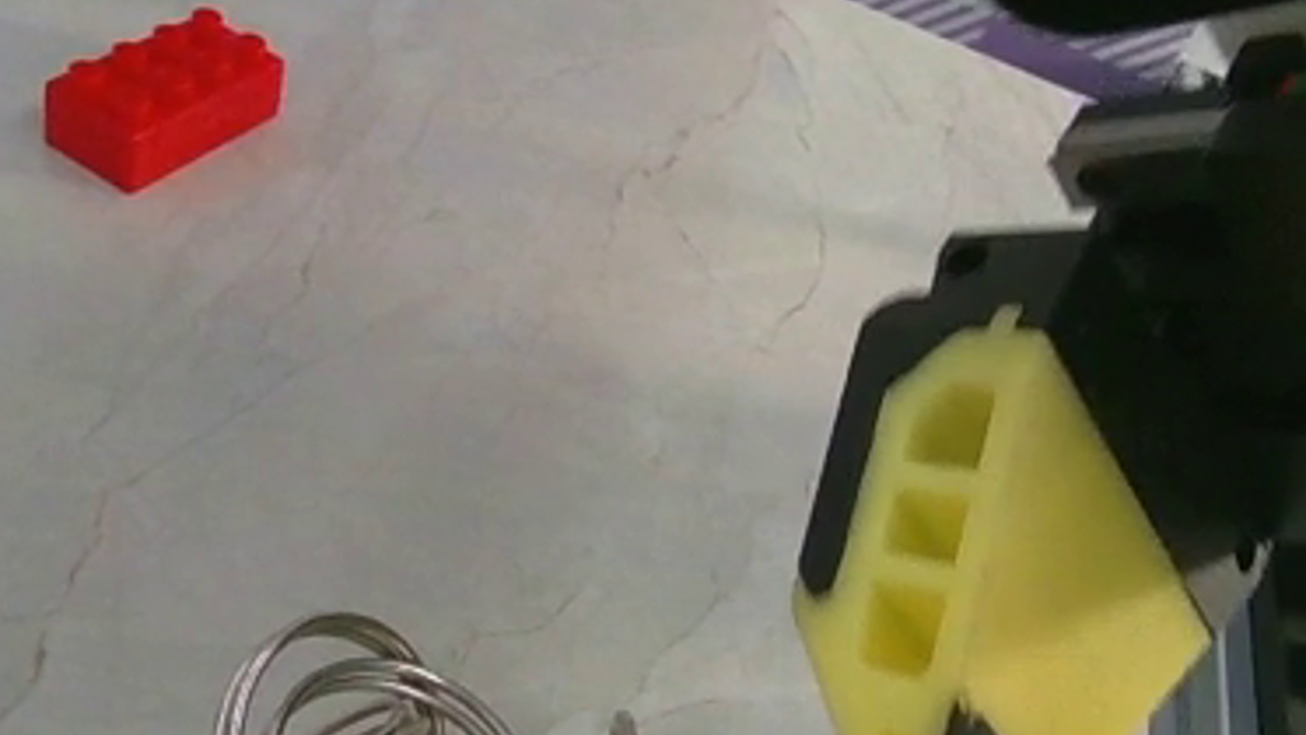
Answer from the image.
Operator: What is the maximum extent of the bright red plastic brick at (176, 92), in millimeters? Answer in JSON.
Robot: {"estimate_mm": 64}
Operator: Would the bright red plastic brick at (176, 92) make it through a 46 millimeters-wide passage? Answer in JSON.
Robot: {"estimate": true}
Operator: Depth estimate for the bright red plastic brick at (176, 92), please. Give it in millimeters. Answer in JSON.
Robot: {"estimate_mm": 372}
